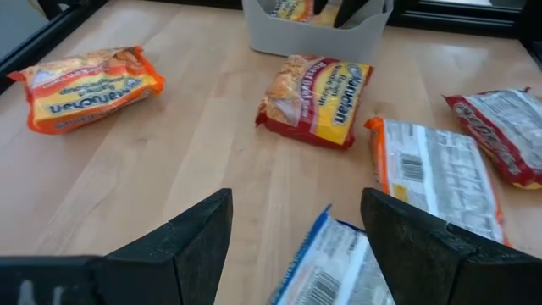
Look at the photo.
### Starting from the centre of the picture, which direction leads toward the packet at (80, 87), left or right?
left

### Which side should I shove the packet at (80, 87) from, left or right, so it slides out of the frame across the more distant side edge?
left

